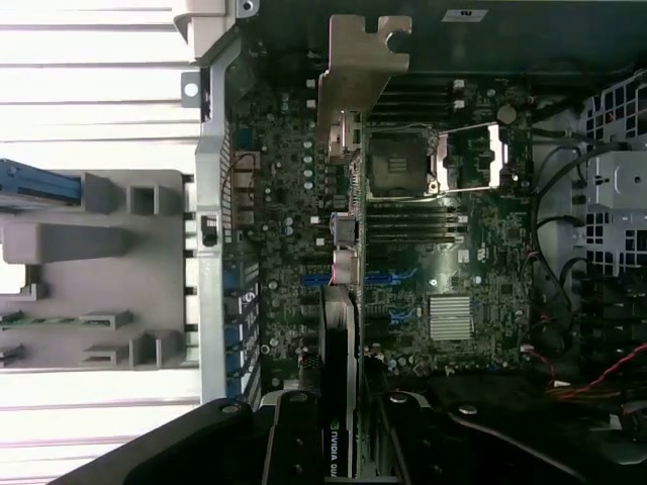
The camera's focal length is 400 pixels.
What is the depth value of point (400, 253)? Use a full sentence.
Point (400, 253) appears at a camera distance of 41.0 cm.

Please tell me whether point (244, 137) or point (205, 174) is farther from the camera. Use a full sentence.
Of point (244, 137) and point (205, 174), the one farther from the camera is point (244, 137).

what is distance of point (634, 240) to the camera
Use a full sentence.
Seen from the camera, point (634, 240) lies at a depth of 36.1 cm.

distance from camera to point (28, 287)? Use a full sentence.
From the viewpoint of this photo, point (28, 287) is 40.5 cm away.

What is the Euclidean distance between point (205, 174) and point (28, 287)? Use a full sentence.
Taking depth into account, point (205, 174) and point (28, 287) are 28.7 cm apart.

Is point (114, 407) or point (633, 115) the nearer one? Use a full sentence.
Looking at point (114, 407) and point (633, 115), the camera sits closer to point (633, 115).

Please compute the straight-line distance between point (244, 137) and point (634, 240). Use a full sentence.
Going straight from point (244, 137) to point (634, 240) covers 37.9 cm.

Give the 3D distance separating point (633, 115) and point (114, 407). Use a full sentence.
The distance of point (633, 115) from point (114, 407) is about 59.3 cm.

